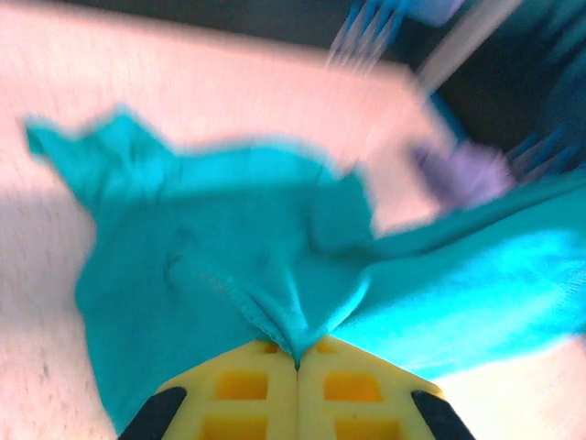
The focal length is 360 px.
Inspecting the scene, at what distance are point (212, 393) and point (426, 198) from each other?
21.84 inches

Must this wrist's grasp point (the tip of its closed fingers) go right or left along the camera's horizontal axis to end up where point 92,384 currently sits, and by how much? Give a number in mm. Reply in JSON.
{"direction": "left", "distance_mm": 144}

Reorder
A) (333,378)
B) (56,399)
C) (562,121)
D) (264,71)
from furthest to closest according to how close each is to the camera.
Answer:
(562,121) > (264,71) > (56,399) > (333,378)

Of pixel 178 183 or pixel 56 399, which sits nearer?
pixel 56 399

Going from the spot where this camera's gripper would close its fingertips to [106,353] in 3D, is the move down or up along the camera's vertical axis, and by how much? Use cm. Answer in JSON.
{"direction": "down", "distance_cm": 6.4}

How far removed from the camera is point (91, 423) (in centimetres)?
24.0

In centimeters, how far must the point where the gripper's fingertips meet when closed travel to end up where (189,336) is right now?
19.8

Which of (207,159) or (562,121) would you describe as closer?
(207,159)

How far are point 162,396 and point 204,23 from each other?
21.96 inches

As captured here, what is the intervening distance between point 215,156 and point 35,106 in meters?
0.176

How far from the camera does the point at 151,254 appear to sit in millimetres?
303

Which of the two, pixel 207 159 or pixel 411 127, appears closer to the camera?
pixel 207 159

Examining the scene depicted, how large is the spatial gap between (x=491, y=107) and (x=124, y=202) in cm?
71.0

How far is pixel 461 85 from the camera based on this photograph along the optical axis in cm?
75.9

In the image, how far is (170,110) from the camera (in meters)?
0.416

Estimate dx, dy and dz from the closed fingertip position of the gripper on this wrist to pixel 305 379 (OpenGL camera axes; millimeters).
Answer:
(1, 4, 27)

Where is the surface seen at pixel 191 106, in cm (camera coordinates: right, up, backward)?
(-12.4, 13.8, -43.4)

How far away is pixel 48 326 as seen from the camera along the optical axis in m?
0.257

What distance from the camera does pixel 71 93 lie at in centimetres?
36.5

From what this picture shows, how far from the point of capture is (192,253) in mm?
313

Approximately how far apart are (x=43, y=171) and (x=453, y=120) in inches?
29.99

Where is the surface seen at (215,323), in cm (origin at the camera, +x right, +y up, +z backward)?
(-5.8, -7.8, -26.9)

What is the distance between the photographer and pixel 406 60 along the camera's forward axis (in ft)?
2.492

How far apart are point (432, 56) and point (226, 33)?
0.469m

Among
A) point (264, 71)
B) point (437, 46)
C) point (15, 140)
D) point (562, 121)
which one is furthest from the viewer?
point (437, 46)

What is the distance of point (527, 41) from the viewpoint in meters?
0.649

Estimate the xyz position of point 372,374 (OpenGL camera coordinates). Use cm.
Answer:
(1.5, -3.0, -6.9)
